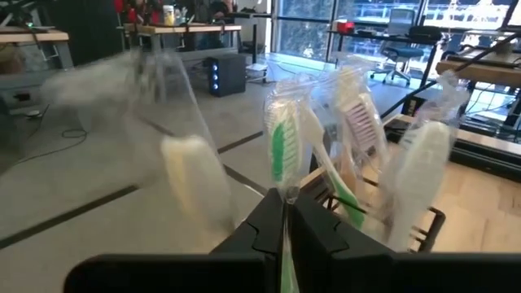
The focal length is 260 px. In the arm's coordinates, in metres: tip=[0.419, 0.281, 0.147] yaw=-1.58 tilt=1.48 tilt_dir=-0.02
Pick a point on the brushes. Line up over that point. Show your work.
Brushes: pixel (286, 150)
Going straight down, the gripper lands: below the image
Offset right in the image ≈ -0.002 m
Offset up in the image ≈ -0.007 m (measured in the arm's xy plane; from this camera angle, the point appears above the landing spot)
Image right, in the arm's axes = (cos(yaw), sin(yaw)) = (cos(-1.58), sin(-1.58)) = (-0.009, -1.000)
Image up, in the arm's axes = (-sin(yaw), cos(yaw)) = (1.000, -0.009)
Move = offset right · image right + offset up · image up = -0.002 · (-0.009, -1.000) + (-0.007) · (1.000, -0.009) = (-0.007, 0.002) m
Goal = tip + move = (0.419, 0.281) + (-0.007, 0.002) = (0.412, 0.283) m
Length of the move = √((-0.007)² + 0.002²) = 0.007 m
Lined up already (within 0.02 m)? 0.007 < 0.02, so yes
